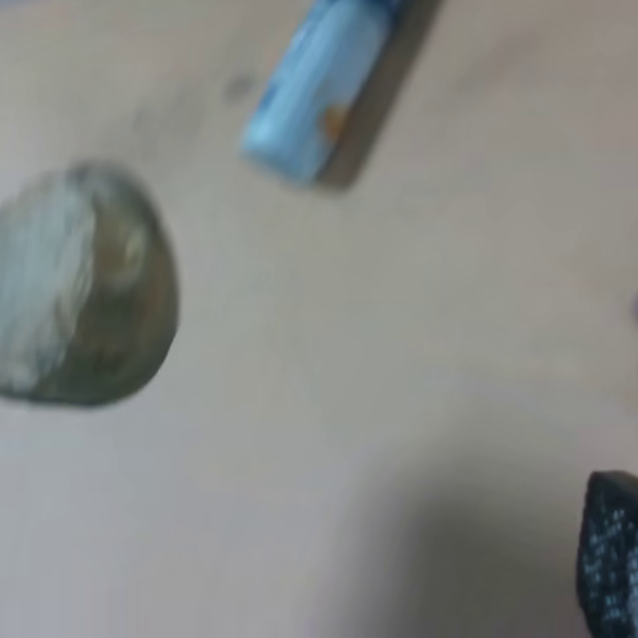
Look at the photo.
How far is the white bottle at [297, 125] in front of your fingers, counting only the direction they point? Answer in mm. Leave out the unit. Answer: 360
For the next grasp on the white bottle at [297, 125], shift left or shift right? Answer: right
